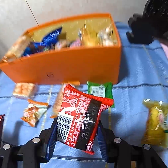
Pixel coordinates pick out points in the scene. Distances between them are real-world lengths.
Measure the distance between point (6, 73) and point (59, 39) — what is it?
23.2 centimetres

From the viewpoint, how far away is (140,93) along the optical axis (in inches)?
8.94

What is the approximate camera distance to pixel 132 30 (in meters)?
0.301

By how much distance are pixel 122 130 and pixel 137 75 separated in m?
0.154

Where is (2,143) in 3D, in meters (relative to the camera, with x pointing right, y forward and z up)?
(-0.260, 0.205, -0.181)

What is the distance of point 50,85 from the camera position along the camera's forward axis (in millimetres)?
290

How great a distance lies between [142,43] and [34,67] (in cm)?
37.8

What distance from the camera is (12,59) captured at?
0.205m

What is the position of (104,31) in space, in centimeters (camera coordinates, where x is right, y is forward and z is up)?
(5.6, 24.1, 13.9)

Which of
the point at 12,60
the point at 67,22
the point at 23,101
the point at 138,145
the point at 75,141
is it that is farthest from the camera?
the point at 67,22

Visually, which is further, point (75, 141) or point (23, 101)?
point (23, 101)

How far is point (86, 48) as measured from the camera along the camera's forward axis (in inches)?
6.73

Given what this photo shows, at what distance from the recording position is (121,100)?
22.6cm

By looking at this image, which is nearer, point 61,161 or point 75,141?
point 75,141

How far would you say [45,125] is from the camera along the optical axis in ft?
0.735

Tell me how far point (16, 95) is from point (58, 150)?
8.29 inches

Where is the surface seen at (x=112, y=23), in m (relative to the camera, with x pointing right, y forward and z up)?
(0.076, 0.224, 0.158)

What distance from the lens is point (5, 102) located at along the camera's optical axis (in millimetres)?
294

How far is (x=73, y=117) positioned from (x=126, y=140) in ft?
0.472

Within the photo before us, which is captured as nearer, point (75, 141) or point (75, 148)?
point (75, 141)

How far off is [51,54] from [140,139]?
25.2 centimetres

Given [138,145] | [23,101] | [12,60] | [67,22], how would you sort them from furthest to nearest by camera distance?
[67,22] > [23,101] > [12,60] > [138,145]

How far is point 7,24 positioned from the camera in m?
0.354
